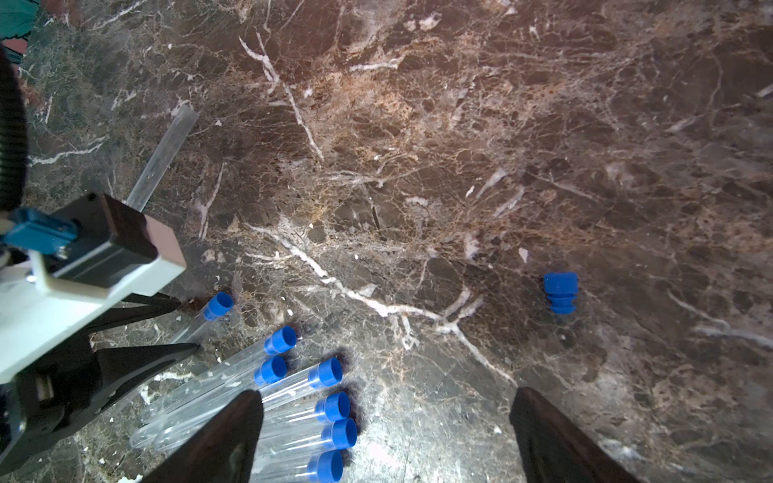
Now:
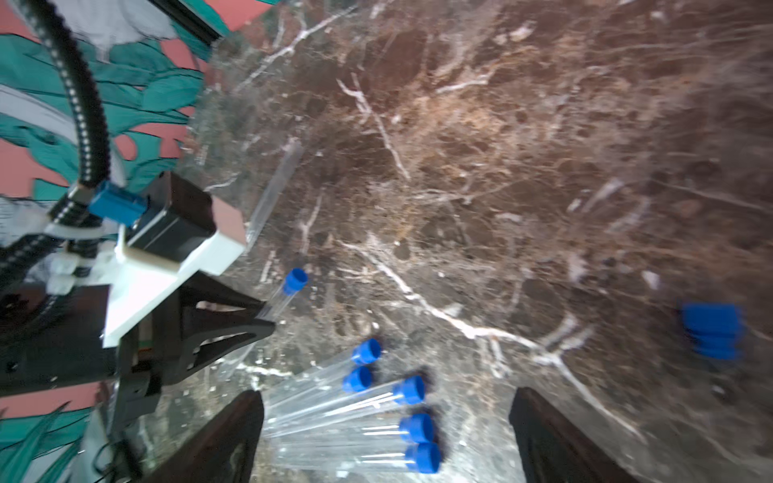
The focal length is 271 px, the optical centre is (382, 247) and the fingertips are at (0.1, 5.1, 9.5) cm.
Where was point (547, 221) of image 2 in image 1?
[449, 205]
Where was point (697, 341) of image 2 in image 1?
[552, 301]
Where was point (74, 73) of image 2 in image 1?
out of view
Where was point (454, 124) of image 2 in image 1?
[367, 105]
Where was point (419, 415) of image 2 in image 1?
[336, 394]
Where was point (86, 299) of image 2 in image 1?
out of view
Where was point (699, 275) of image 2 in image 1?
[554, 250]
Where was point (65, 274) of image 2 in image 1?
out of view
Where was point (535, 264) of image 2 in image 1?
[439, 244]
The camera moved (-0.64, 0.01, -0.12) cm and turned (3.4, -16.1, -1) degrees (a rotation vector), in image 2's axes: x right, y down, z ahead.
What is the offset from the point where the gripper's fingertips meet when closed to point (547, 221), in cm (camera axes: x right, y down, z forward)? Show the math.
In image 1: (449, 205)
Lens distortion: small
With the camera's turn undone = (449, 205) rotated by (-3.4, 16.1, 1) degrees = (538, 219)
Parallax in x = 538 - 547 = -9 px, too small to triangulate
Estimated depth ≈ 16.5 cm
Right of the camera = (x - centre x) × depth / focal length = (547 - 382) × 16.5 / 271 = 10.0 cm
Down from the camera = (y - centre y) × depth / focal length = (221 - 247) × 16.5 / 271 = -1.6 cm
Offset = (right, down, depth) - fingertips = (10.0, -1.6, 16.5) - (0.1, 5.1, 9.5) = (9.9, -6.7, 7.0) cm
Between the fingers? no
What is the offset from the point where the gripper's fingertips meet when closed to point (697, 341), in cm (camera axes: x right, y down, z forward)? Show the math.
In image 1: (552, 301)
Lens distortion: small, but non-square pixels can throw off triangulation
Estimated depth ≈ 11.9 cm
Right of the camera ≈ 13.9 cm
Down from the camera ≈ 3.8 cm
Offset = (right, down, depth) - fingertips = (13.9, 3.8, 11.9) - (0.1, 5.1, 9.5) = (13.8, -1.3, 2.4) cm
Between the fingers? no
